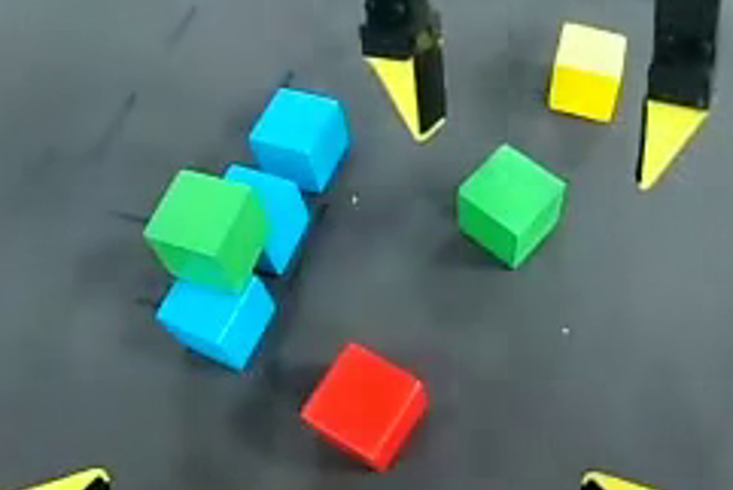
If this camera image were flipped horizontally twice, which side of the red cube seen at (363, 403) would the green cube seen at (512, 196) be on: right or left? Right
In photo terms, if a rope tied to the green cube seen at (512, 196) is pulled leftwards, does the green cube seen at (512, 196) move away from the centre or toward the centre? Toward the centre
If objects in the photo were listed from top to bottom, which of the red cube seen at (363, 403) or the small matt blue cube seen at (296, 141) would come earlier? The small matt blue cube
